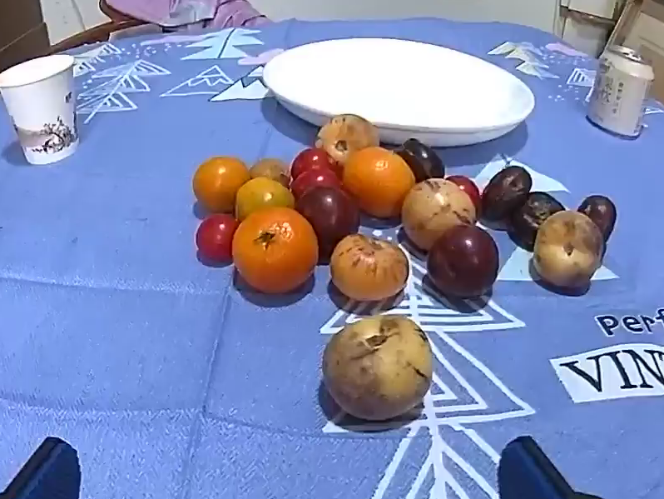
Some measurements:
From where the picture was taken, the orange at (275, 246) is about 10.1 inches away.
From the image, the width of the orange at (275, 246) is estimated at 1.7 inches.
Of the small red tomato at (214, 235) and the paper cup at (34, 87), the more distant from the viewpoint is the paper cup.
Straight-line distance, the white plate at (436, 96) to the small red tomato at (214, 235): 12.6 inches.
